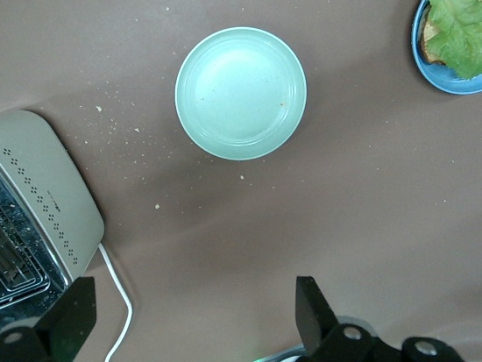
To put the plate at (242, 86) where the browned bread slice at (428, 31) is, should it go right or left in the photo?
right
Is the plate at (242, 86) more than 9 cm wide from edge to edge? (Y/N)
Y
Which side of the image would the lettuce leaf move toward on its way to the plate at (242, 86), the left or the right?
left
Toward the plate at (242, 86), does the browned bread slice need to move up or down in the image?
down
